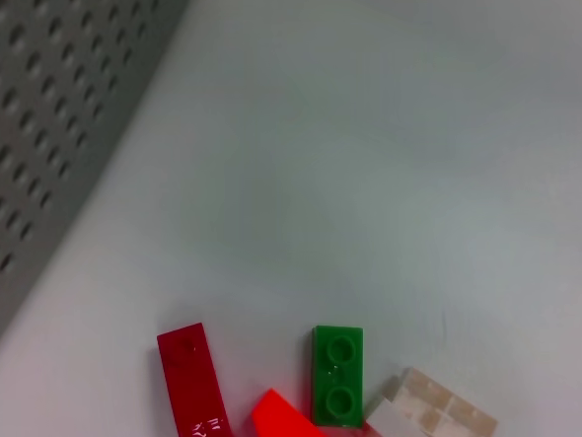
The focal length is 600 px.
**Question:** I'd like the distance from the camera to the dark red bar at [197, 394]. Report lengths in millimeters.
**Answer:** 183 millimeters

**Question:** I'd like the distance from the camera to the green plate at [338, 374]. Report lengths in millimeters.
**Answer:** 190 millimeters

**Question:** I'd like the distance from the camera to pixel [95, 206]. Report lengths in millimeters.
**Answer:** 209 millimeters

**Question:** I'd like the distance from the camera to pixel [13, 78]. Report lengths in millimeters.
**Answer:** 133 millimeters

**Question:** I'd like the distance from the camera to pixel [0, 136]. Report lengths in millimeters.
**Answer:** 137 millimeters

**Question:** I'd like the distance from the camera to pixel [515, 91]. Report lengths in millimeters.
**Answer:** 232 millimeters

